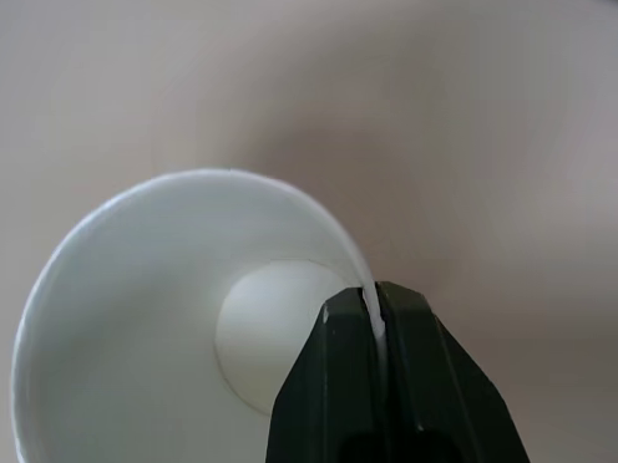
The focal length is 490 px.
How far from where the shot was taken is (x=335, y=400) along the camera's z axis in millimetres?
64

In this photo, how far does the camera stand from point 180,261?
0.403 ft

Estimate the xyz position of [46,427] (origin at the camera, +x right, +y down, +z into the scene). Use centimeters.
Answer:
(-4.9, 3.6, 9.0)

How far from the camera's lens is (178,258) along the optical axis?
121 millimetres

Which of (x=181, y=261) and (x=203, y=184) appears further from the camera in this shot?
(x=181, y=261)

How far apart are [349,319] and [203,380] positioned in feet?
0.268

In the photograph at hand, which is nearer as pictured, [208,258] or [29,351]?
[29,351]

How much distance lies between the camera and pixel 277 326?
0.488ft

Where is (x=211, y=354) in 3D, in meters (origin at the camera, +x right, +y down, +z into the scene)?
(-0.030, 0.037, 0.149)

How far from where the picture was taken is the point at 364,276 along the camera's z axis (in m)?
0.086

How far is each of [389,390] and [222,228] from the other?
62mm

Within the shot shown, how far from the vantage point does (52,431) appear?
0.090 m

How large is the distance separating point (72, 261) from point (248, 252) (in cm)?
5.4

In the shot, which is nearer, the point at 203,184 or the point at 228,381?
the point at 203,184

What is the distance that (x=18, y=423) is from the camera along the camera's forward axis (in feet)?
0.286

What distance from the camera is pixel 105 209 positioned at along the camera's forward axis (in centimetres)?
9.1

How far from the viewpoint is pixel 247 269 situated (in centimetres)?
14.8

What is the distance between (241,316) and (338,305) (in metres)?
0.075

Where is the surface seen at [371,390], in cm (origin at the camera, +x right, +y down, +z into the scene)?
(0.9, 2.2, 6.6)
